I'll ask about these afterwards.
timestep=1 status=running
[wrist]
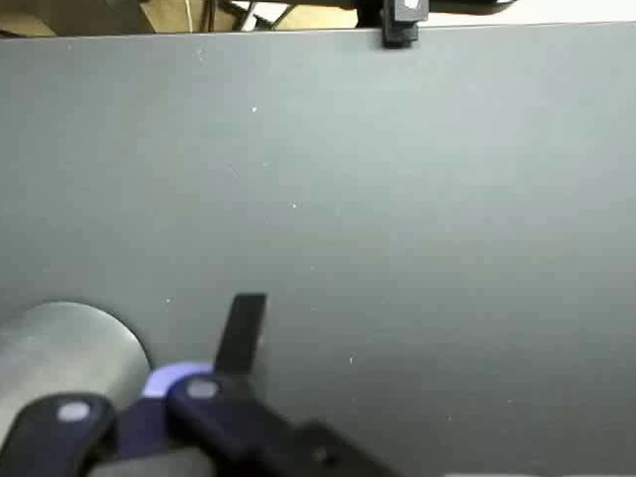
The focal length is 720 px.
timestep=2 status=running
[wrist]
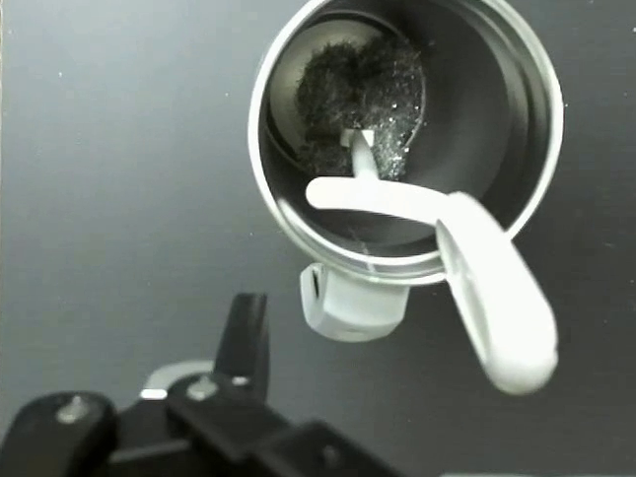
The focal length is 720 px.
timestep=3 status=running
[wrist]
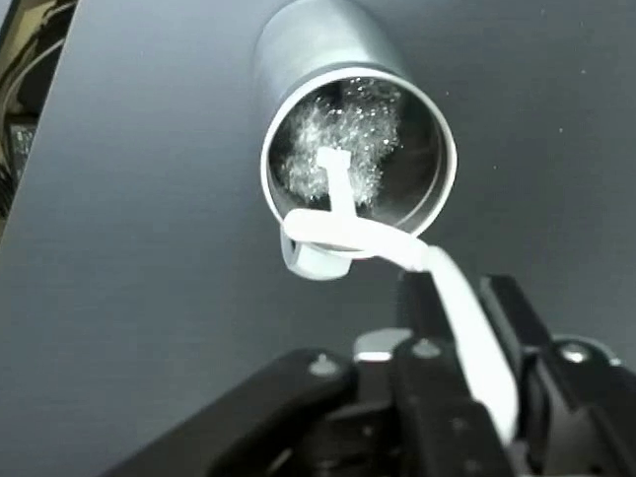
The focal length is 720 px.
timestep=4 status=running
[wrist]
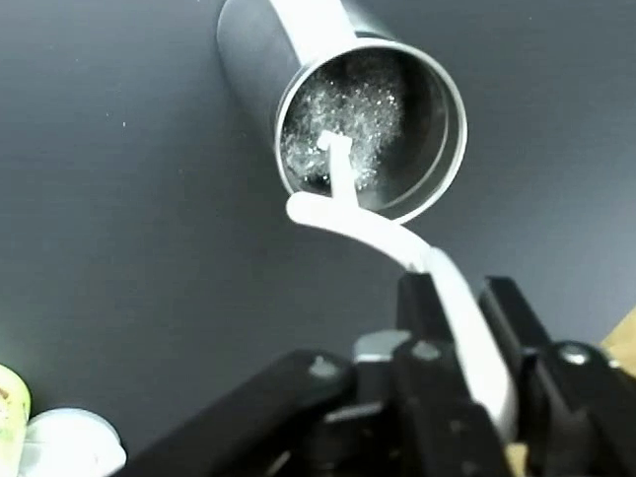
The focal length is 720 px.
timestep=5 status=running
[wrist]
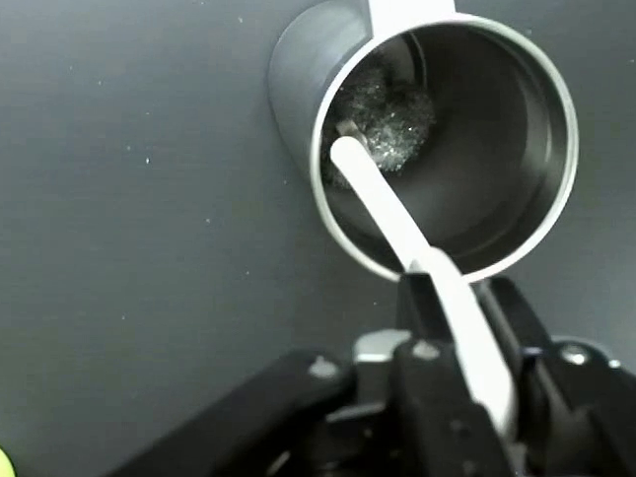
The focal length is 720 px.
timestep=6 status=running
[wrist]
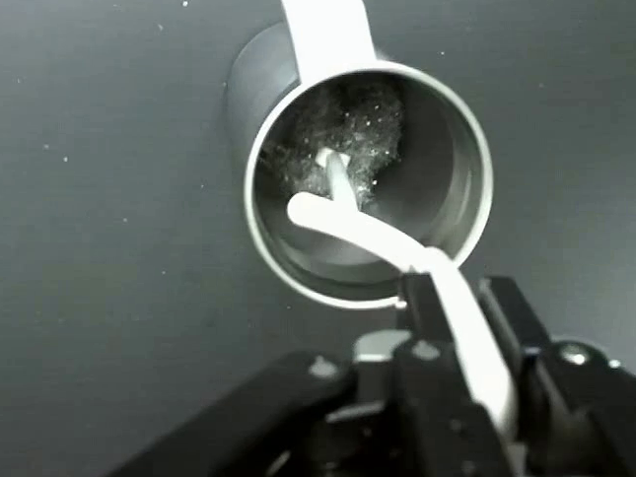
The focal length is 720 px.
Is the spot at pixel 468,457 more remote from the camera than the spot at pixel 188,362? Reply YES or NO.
NO

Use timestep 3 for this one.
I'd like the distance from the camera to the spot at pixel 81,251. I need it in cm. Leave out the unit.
56.9

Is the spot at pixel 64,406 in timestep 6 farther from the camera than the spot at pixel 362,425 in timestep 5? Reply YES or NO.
YES

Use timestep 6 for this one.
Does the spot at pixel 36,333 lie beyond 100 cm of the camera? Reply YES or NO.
NO

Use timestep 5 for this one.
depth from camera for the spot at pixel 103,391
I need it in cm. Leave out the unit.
49.1

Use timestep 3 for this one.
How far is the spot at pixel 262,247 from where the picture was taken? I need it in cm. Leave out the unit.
57.6

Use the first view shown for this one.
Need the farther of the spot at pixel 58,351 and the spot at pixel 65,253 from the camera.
spot at pixel 65,253

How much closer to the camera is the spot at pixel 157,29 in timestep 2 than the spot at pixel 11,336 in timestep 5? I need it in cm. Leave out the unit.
6.6

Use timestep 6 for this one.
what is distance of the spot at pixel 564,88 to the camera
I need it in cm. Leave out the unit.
47.7

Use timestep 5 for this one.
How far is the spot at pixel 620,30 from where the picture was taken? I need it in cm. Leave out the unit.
44.6

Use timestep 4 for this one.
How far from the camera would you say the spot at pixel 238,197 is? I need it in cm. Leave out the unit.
55.6

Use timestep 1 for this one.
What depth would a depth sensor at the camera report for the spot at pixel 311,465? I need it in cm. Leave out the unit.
8.9

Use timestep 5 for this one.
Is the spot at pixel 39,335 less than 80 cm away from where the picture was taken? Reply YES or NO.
YES

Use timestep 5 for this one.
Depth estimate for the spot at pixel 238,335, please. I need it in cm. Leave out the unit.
48.7

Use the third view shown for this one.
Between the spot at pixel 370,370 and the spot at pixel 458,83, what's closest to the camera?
spot at pixel 370,370

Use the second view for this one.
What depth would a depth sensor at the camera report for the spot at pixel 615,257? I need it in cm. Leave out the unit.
44.9

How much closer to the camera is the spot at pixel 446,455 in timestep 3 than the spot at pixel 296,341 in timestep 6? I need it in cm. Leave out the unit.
42.3

